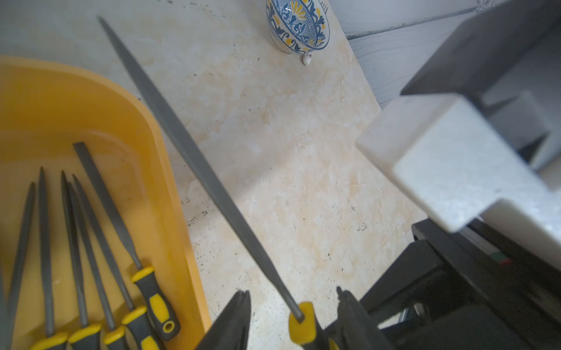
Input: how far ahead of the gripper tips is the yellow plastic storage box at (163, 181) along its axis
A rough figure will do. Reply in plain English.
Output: Around 7 cm to go.
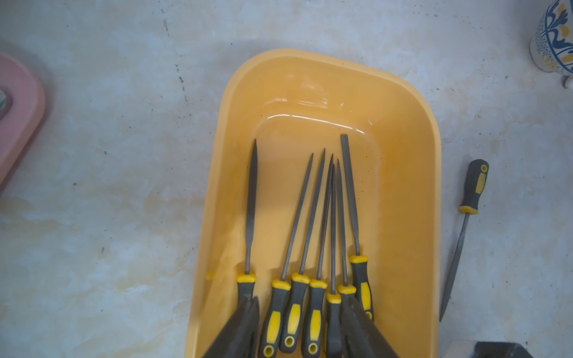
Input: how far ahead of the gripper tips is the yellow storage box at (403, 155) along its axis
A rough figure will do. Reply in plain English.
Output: Around 11 cm to go.
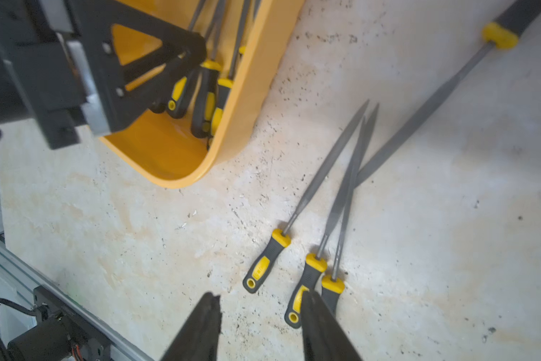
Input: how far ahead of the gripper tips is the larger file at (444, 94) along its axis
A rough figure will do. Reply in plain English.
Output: Around 8 cm to go.
